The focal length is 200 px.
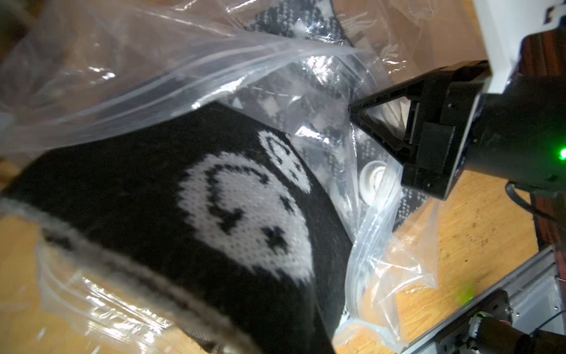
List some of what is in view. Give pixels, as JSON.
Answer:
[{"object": "black-and-white scarf", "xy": [183, 199]}]

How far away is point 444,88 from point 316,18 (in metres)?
0.128

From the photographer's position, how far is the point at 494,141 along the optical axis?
4.31 inches

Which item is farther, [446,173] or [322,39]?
[322,39]

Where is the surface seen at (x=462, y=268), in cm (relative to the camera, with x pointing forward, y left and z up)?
(37.5, -33.2, -16.2)

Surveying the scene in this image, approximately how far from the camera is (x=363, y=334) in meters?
0.296

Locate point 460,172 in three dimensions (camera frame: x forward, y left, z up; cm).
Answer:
(13.0, -11.3, 0.4)

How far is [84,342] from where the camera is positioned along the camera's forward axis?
187 millimetres

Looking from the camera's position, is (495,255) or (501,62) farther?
(495,255)

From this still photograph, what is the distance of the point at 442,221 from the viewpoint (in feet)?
1.182

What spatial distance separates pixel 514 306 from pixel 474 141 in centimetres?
54.5

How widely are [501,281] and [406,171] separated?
1.616 feet

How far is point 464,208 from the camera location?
0.380 m

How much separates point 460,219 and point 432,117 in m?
0.360

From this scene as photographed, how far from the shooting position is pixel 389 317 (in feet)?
1.013

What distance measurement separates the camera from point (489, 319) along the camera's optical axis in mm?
349

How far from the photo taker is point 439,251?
0.356 meters

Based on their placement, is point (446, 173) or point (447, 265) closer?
point (446, 173)
